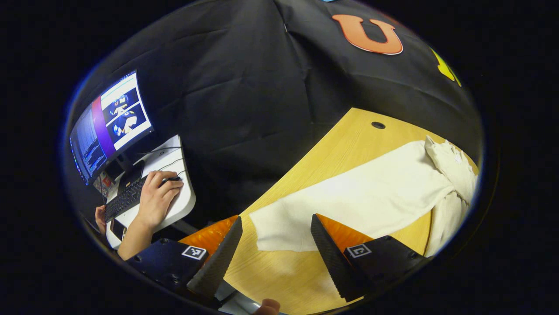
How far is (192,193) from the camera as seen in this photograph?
0.275 meters

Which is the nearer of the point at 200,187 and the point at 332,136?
the point at 332,136

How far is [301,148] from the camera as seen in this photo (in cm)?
86.4

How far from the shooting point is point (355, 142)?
13.06 inches

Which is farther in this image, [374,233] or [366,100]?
[366,100]

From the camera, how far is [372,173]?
23.7 cm

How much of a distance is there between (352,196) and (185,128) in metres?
0.740

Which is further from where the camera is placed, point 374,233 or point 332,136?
point 332,136

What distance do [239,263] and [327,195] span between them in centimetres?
18.7

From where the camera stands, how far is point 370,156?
28.1 cm

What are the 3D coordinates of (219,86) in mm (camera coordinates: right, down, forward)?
(-264, -377, 511)

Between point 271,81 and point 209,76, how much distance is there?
0.293 metres

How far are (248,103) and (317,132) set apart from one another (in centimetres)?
45.9

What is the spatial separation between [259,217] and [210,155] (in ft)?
2.052

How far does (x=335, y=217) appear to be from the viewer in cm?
18.3

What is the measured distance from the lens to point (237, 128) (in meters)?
0.668

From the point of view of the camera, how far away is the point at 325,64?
489mm

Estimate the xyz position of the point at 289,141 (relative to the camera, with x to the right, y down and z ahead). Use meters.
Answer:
(0.064, -0.123, 0.810)

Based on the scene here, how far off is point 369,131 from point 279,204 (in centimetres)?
38.0

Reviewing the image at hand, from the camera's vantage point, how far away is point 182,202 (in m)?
0.247

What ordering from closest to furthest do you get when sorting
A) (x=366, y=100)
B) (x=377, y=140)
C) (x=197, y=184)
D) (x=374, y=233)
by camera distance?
(x=374, y=233), (x=377, y=140), (x=366, y=100), (x=197, y=184)

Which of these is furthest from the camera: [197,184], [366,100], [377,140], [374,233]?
[197,184]

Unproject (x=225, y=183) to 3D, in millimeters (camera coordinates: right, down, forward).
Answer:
(-346, 167, 851)
